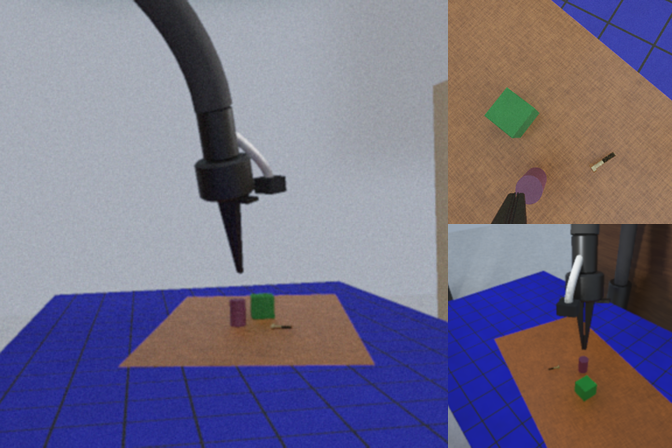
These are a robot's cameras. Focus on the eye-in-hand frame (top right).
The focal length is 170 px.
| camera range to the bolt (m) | 0.17 |
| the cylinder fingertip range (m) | 0.04 |
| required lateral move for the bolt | right |
